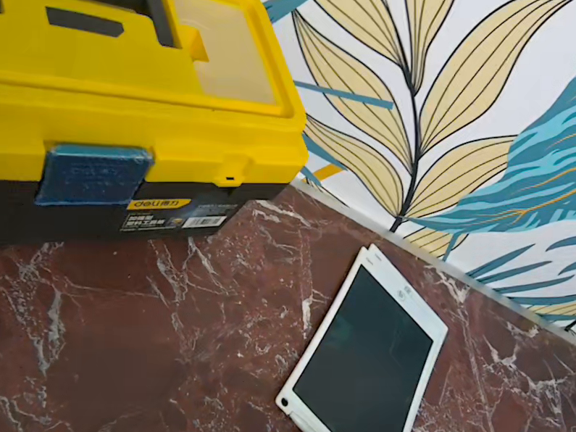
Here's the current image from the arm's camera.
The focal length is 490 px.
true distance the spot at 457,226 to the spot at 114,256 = 0.496 metres.
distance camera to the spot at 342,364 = 0.540 metres.
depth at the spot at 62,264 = 0.420 metres.
